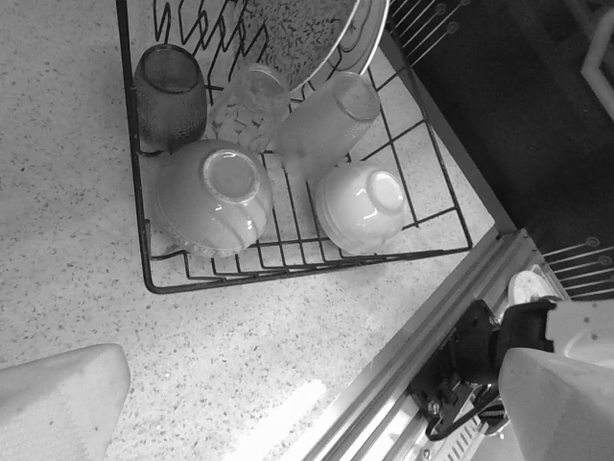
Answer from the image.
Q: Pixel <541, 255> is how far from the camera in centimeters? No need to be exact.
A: ~68 cm.
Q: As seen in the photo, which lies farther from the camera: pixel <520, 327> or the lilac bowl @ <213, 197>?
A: Pixel <520, 327>.
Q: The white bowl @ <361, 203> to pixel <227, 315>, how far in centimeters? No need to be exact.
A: ~18 cm.
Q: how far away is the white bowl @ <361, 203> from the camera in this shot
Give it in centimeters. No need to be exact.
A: ~40 cm.
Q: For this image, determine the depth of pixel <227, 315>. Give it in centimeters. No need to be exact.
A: ~37 cm.
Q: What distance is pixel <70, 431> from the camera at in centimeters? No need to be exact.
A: ~7 cm.
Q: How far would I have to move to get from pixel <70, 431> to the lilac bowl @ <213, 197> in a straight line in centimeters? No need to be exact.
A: ~25 cm.
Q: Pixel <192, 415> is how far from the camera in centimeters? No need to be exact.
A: ~33 cm.
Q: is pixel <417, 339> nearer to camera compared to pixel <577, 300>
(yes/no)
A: Yes.
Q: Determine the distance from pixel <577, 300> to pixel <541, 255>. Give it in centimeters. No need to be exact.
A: ~10 cm.
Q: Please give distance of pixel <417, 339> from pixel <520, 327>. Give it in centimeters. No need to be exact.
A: ~13 cm.
